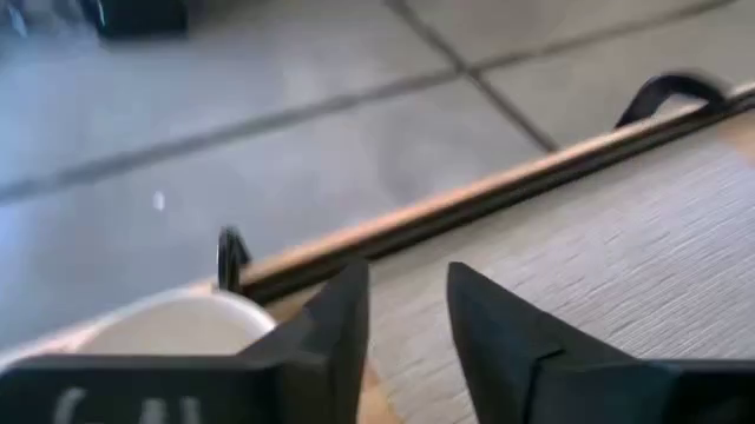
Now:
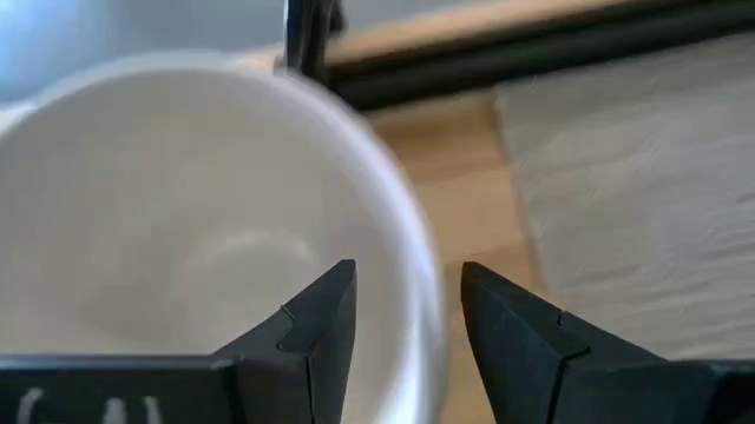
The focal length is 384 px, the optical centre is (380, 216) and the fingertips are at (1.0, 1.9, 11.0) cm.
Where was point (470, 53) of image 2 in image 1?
[324, 262]
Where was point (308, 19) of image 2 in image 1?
[229, 259]
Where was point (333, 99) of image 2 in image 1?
[246, 300]
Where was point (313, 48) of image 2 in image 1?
[233, 275]
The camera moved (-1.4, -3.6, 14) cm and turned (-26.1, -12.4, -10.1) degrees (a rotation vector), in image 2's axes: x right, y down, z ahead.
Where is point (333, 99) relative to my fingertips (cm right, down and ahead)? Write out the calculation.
Match in image 1: (246, 300)
Lens distortion: small
Without the rotation = (246, 300) rotated by (26.1, 12.4, 10.1) degrees = (337, 105)
Disparity in y = 105 - 99 = 6 px, too small to triangulate
Depth by eye ≈ 17.9 cm
Right of the camera = (x - centre x) × depth / focal length = (333 - 380) × 17.9 / 384 = -2.2 cm
Down from the camera = (y - centre y) × depth / focal length = (99 - 216) × 17.9 / 384 = -5.5 cm
Offset = (right, down, depth) - fingertips = (-2.2, -5.5, 17.9) - (1.0, 1.9, 11.0) = (-3.2, -7.4, 6.9) cm
Would the fingertips close on that exact spot? no
